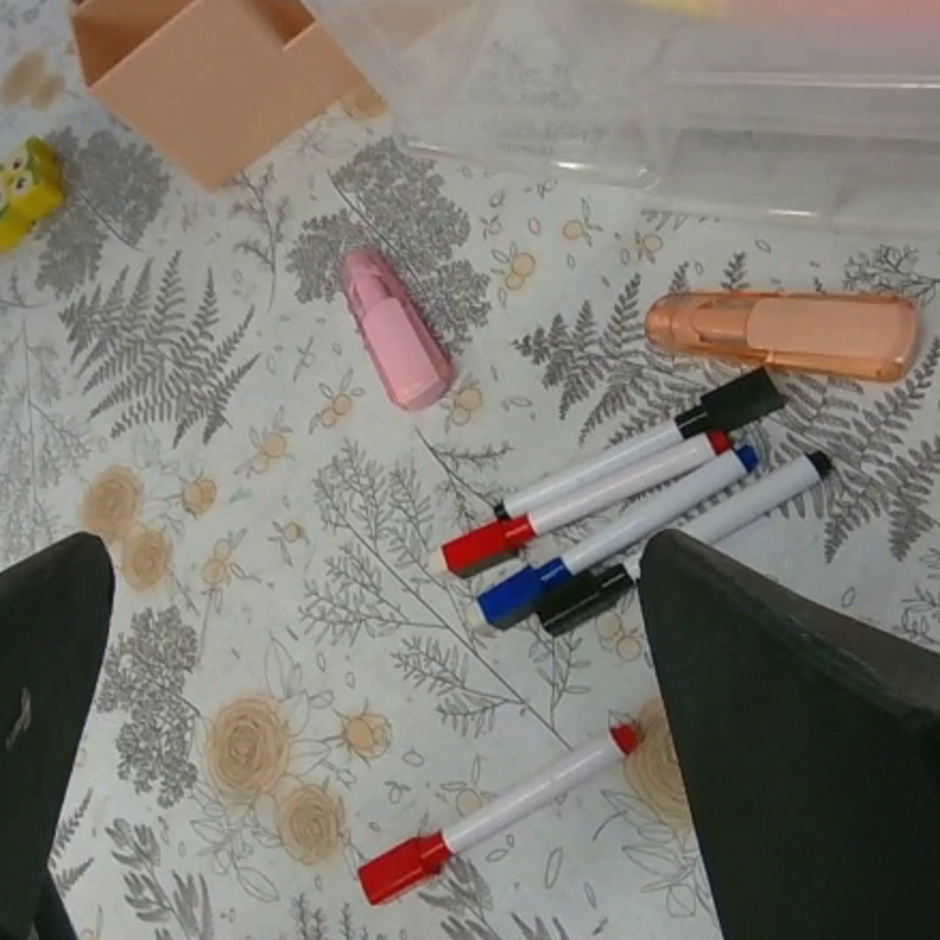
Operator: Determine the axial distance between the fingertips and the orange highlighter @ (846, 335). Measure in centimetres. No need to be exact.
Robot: Looks like 13 cm.
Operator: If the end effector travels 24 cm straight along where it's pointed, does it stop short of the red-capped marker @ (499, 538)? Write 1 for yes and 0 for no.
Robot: 0
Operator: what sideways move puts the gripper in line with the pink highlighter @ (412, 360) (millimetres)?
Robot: 14 mm right.
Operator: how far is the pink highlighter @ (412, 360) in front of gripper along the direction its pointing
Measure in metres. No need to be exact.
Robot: It's 0.18 m.
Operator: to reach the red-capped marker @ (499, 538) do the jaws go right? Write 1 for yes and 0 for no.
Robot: 1
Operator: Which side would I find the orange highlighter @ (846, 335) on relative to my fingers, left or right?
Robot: The answer is right.
